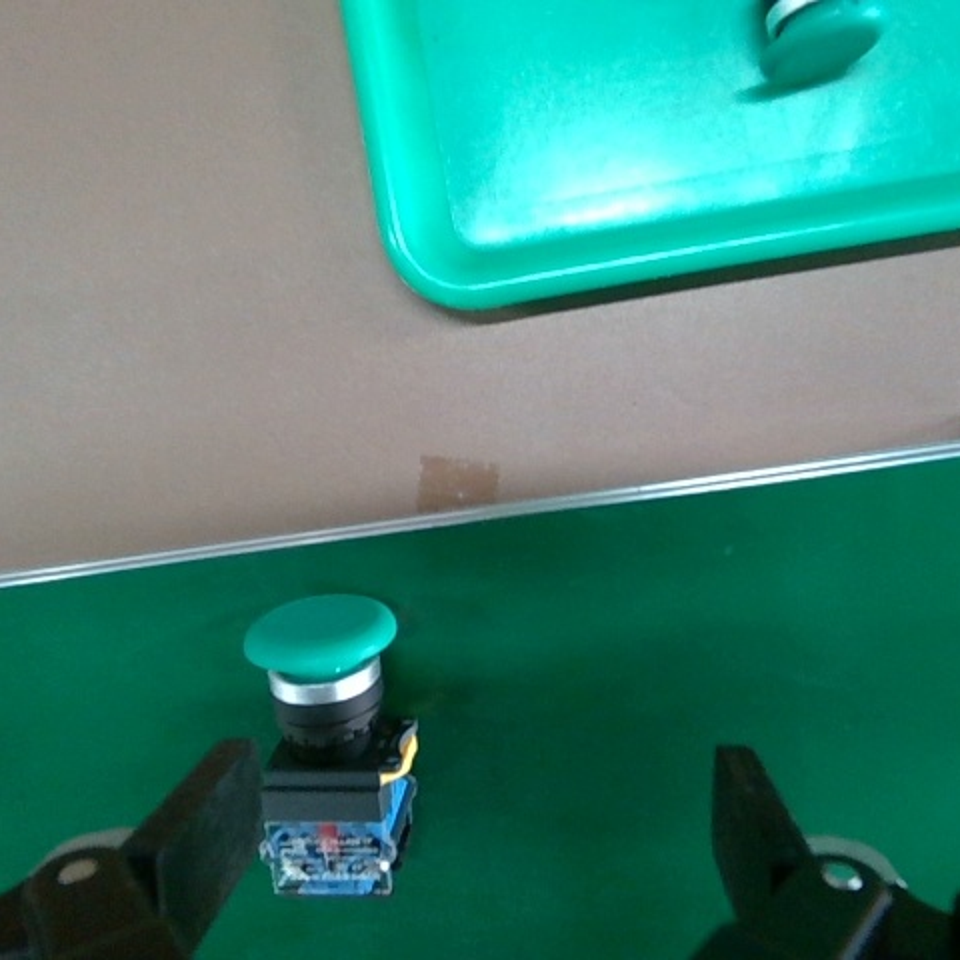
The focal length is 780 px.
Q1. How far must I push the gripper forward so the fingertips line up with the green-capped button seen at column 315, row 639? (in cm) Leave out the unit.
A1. 4.2

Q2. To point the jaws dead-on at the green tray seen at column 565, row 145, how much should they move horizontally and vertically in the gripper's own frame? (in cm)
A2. right: 1.9, up: 16.5

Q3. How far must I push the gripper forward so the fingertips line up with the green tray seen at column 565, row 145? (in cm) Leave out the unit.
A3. 12.5

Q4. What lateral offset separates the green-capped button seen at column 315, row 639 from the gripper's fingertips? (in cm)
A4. left: 4.9

